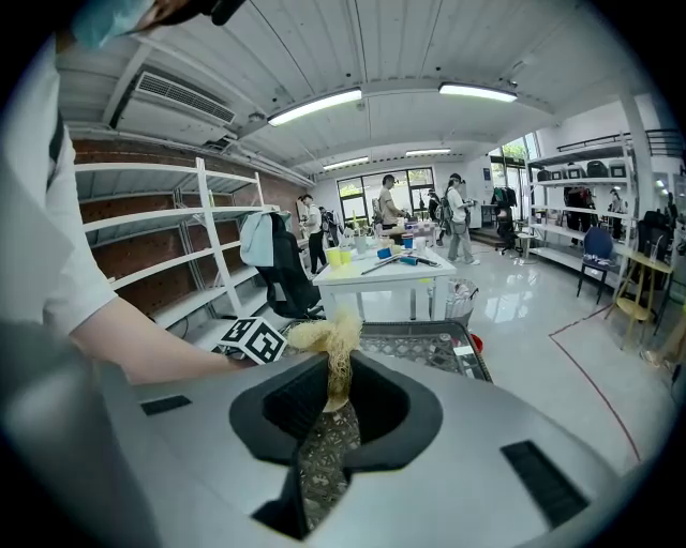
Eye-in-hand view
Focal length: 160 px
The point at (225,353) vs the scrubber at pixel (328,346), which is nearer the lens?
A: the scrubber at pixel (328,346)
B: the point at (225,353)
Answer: A
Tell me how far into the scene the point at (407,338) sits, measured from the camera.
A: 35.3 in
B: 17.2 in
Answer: B
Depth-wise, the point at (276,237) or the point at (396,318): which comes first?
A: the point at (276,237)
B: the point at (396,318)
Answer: A
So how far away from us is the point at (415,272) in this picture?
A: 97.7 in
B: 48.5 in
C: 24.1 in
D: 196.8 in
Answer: C
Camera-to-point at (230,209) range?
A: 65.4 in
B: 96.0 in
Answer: A
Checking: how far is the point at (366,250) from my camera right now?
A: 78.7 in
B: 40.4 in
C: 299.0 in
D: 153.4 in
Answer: B
